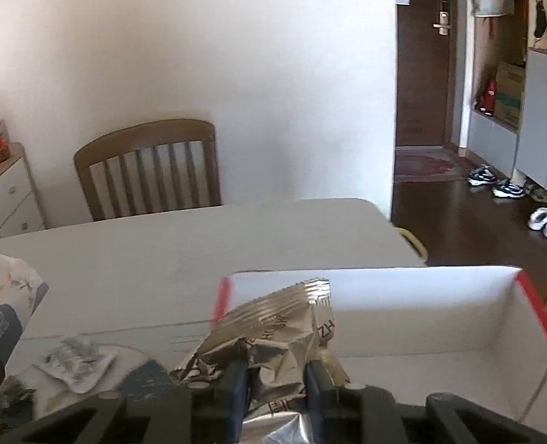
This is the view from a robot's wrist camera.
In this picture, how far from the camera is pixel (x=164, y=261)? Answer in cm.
57.4 cm or so.
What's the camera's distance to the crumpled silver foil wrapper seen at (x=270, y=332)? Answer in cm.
It's 13.9 cm away.
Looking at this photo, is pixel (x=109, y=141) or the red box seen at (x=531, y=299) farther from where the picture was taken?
It would be pixel (x=109, y=141).
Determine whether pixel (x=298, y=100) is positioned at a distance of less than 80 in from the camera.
yes
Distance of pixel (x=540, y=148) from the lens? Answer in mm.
I'd say 1977 mm.
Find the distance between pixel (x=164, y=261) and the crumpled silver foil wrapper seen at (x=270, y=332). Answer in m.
The distance is about 0.463 m.
